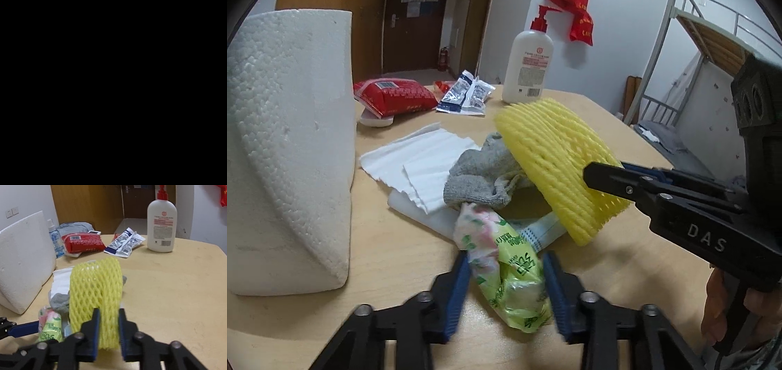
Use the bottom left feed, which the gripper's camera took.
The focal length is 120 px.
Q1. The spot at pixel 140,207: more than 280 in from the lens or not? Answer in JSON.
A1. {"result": false}

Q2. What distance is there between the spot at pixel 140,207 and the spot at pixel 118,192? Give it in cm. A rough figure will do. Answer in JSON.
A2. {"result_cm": 89}

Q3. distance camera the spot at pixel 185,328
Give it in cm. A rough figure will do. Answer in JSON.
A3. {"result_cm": 15}

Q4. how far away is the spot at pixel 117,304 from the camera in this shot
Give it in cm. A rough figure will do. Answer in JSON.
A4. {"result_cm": 11}

